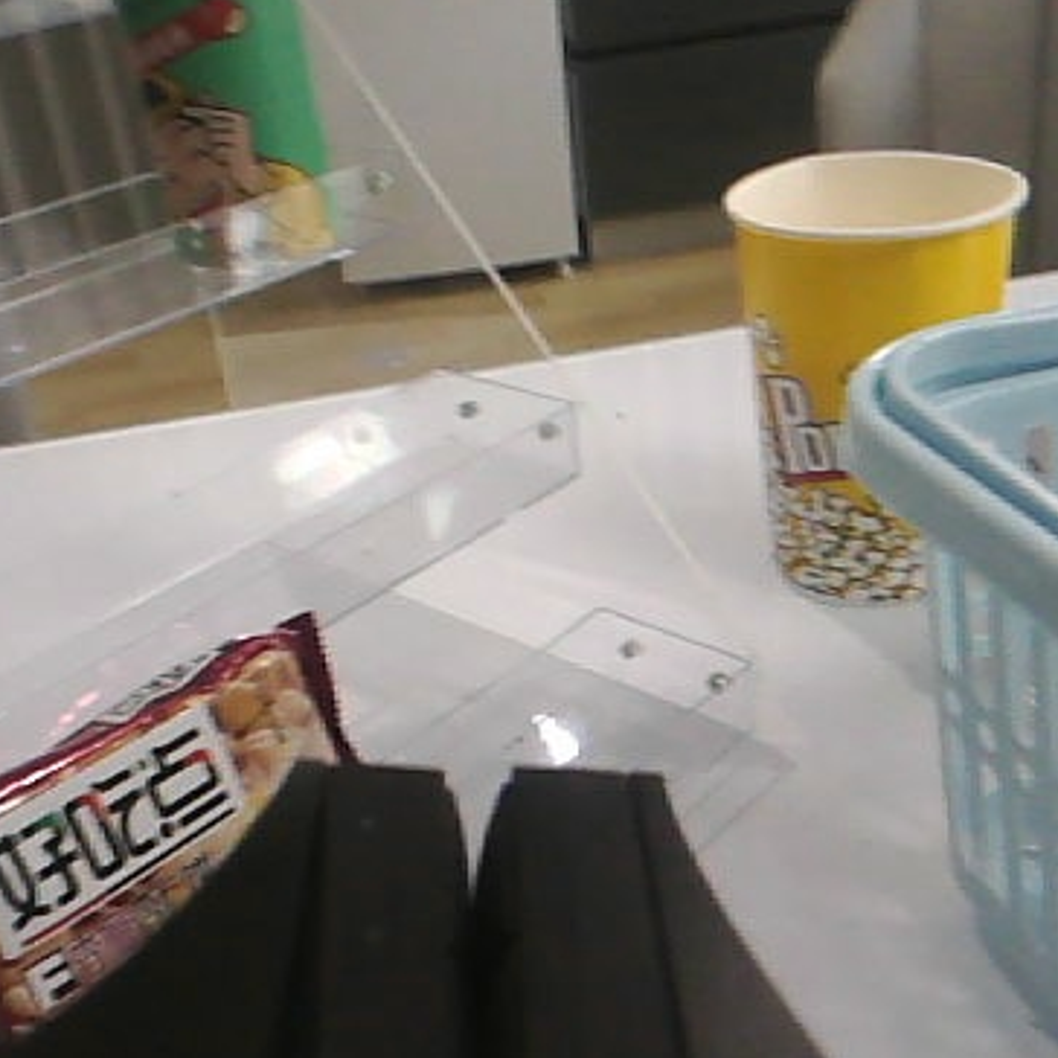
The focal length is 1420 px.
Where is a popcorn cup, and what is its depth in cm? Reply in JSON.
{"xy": [867, 248], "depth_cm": 55.5}
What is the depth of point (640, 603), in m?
0.672
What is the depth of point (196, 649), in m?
0.435
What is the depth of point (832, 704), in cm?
58.4
